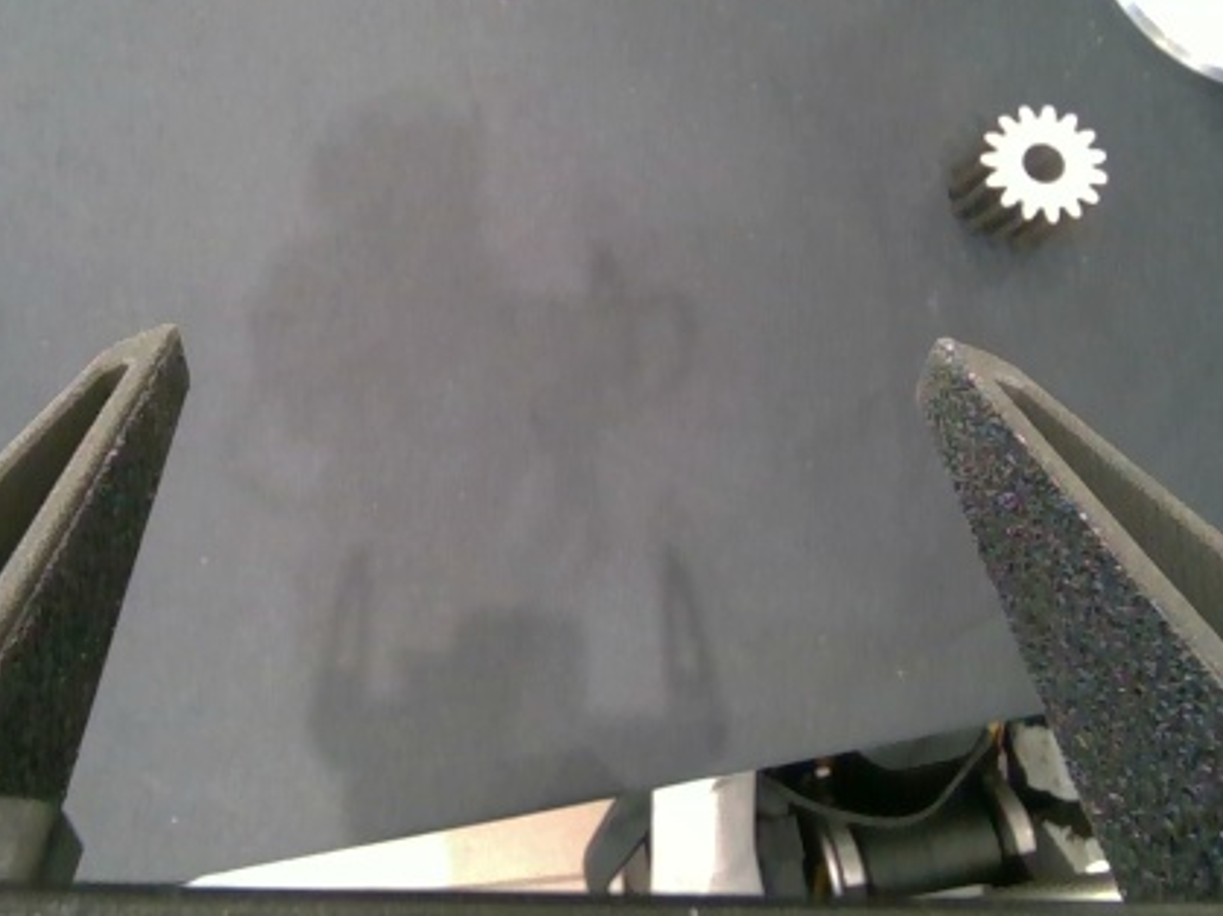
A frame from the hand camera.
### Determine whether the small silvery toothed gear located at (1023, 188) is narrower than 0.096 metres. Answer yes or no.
Yes.

